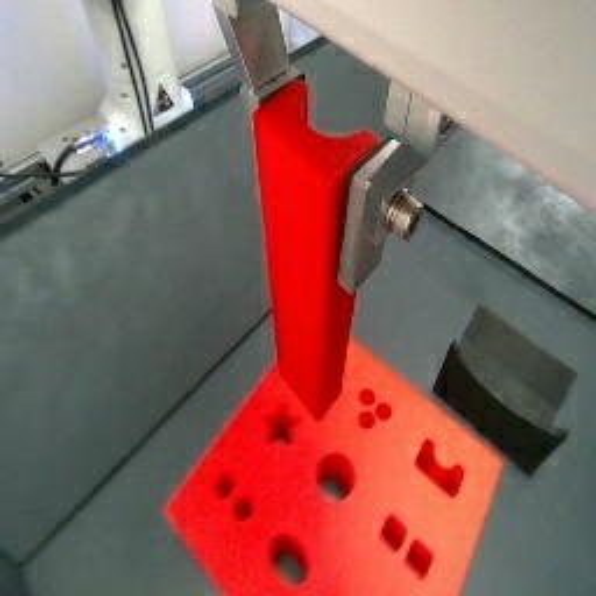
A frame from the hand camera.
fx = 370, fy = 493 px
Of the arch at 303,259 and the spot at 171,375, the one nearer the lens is the arch at 303,259.
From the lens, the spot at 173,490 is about 38.9cm away.
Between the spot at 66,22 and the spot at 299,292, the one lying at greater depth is the spot at 66,22.
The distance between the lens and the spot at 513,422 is 37.8cm.
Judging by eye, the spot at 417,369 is 46.3cm from the camera.
